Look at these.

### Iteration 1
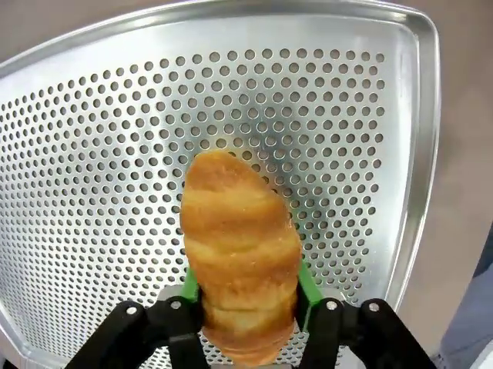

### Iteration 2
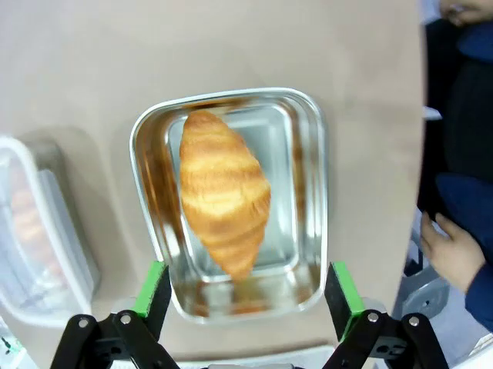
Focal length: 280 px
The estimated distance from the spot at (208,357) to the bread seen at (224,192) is 25 centimeters.
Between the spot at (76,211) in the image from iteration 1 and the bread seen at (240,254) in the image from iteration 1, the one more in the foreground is the bread seen at (240,254) in the image from iteration 1.
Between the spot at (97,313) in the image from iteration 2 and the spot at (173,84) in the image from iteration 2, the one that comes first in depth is the spot at (173,84) in the image from iteration 2.
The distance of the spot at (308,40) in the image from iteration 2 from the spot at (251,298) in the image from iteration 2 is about 23 centimeters.
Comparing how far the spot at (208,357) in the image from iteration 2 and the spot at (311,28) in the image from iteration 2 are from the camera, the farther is the spot at (208,357) in the image from iteration 2.
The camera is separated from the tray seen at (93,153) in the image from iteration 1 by 14 centimeters.
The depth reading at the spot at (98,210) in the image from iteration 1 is 15 centimeters.
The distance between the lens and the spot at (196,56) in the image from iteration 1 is 12 centimeters.
